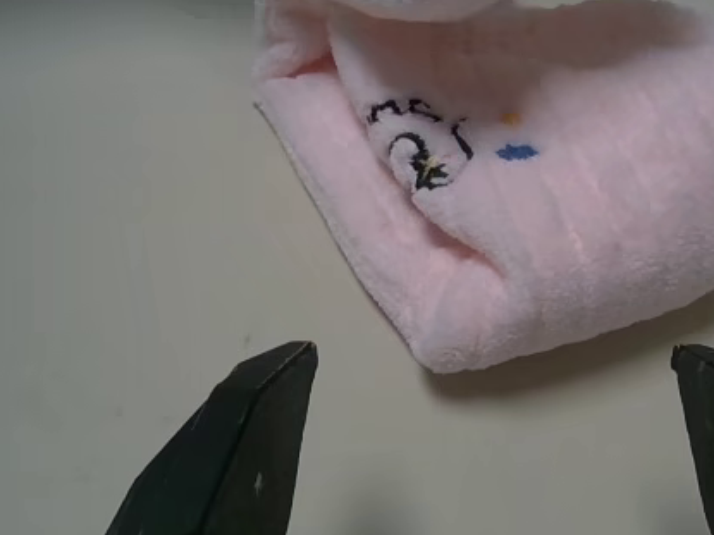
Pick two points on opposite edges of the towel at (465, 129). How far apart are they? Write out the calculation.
Actual size: about 13.6 cm
Edges: (317, 206), (693, 12)
Apparent size = sqrt((693 - 317)^2 + (206 - 12)^2) = 423 px
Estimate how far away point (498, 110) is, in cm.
21.5
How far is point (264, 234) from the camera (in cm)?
20.3
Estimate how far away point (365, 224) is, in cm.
19.9
